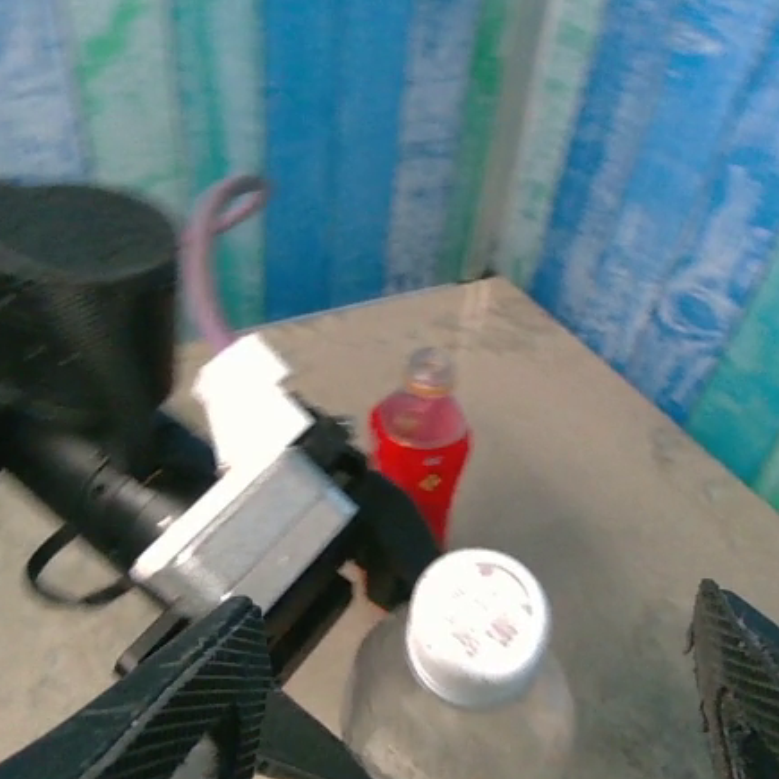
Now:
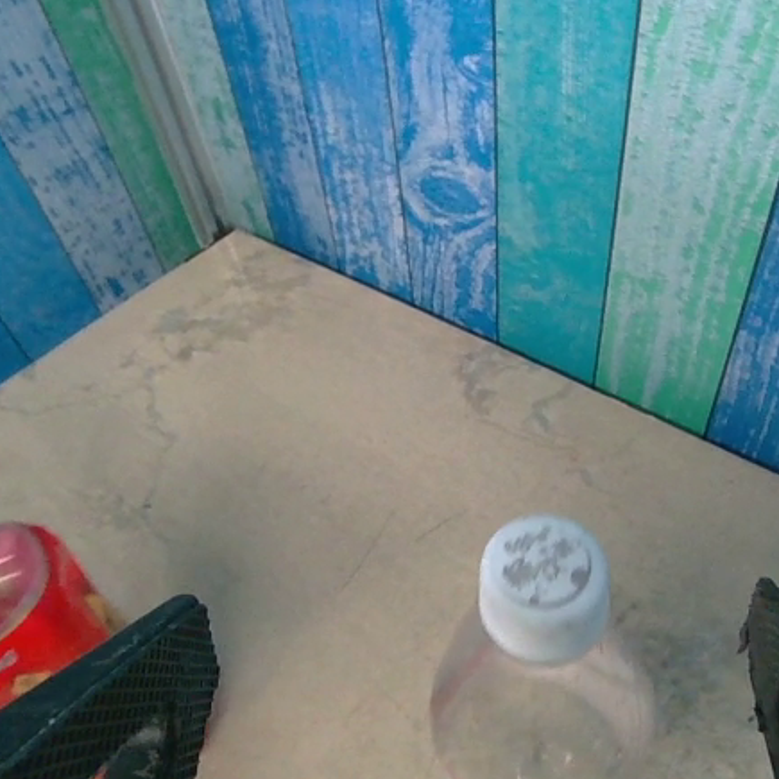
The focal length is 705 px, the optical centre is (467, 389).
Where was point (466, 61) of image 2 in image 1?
[756, 231]
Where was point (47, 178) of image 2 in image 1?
[407, 191]
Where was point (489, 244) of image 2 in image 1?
[711, 357]
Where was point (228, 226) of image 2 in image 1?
[494, 271]
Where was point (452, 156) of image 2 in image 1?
[713, 287]
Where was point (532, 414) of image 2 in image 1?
[701, 487]
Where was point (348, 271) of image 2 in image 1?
[580, 337]
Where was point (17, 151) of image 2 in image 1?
[398, 168]
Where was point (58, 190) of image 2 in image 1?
[408, 202]
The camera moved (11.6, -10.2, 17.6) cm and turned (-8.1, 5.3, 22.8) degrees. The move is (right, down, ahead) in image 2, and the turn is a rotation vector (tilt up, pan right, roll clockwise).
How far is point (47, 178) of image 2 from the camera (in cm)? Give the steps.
Match in image 1: (407, 191)
Lens distortion: small
Without the rotation = (407, 191) rotated by (8.1, -5.3, -22.8) degrees = (240, 132)
Parallax in x = 240 - 47 = 193 px
Pixels from centre = 240 - 467 = -227 px
Depth = (focal length * move right - pixels from centre * move ahead) / parallax = (705 * 11.6 - (-227) * 17.6) / 193 = (8178 - (-3995.2)) / 193 = 12173.2 / 193 = 63.1 cm
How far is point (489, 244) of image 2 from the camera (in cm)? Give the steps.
Match in image 1: (711, 357)
Lens distortion: small
Without the rotation = (711, 357) rotated by (8.1, -5.3, -22.8) degrees = (596, 180)
Parallax in x = 596 - 489 = 107 px
Pixels from centre = 596 - 467 = 129 px
Depth = (focal length * move right - pixels from centre * move ahead) / parallax = (705 * 11.6 - 129 * 17.6) / 107 = (8178 - 2270.4) / 107 = 5907.6 / 107 = 55.2 cm
